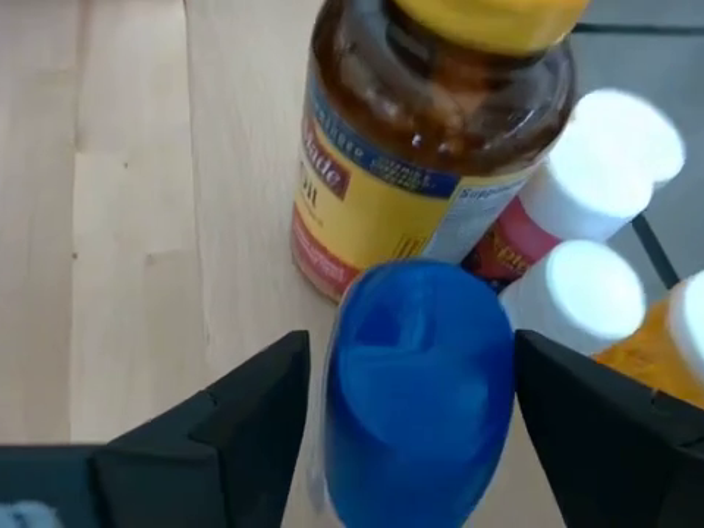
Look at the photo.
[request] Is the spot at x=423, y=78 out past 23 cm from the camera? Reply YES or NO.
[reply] NO
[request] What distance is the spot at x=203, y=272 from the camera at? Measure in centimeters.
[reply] 19.5 cm
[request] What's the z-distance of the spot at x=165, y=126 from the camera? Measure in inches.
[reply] 15.8 in
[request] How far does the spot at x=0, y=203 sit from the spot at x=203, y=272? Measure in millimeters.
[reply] 249 mm
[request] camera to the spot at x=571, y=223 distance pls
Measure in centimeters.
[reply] 15.3 cm
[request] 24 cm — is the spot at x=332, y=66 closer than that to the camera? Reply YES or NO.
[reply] YES
